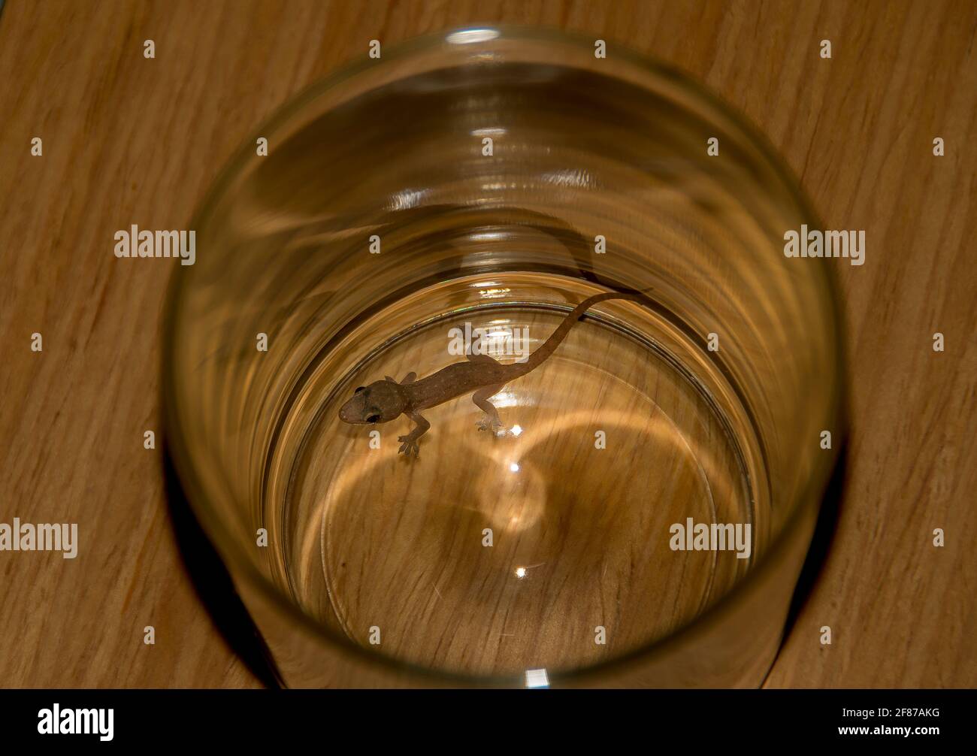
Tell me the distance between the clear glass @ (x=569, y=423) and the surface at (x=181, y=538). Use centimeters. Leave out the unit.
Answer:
5.0
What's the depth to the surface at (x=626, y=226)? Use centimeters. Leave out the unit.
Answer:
18.1
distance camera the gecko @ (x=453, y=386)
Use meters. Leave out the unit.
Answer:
0.194
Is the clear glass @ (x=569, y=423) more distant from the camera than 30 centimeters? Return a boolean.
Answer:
False
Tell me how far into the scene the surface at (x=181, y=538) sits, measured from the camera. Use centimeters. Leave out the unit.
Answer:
18.2
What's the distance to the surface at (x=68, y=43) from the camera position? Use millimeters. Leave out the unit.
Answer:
193
